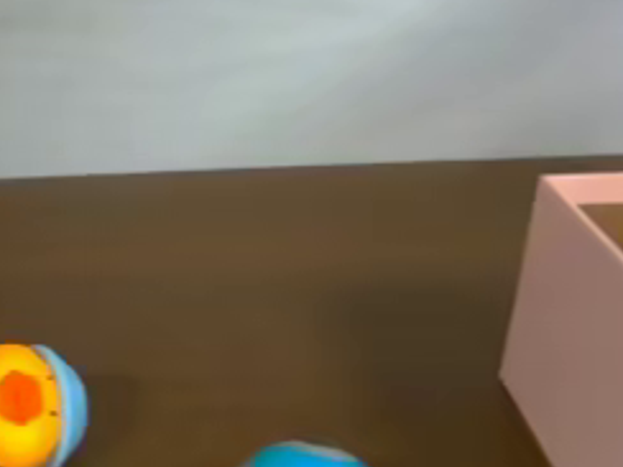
> checking depth order, the point at 376,24 or the point at 3,266 nearer the camera?
The point at 3,266
> Distance of the point at 435,394 from the lens?
0.400 m
> In this picture, how far from the camera is the point at 476,169?
0.638 m
> depth of the point at 315,213
0.564 m
> From the camera, how far is the point at 524,80?
0.634 m
> What is the depth value of the point at 404,223?
0.557 m
> What's the as-the-crow-flies distance from the point at 435,394 to the point at 376,24?
0.293 m
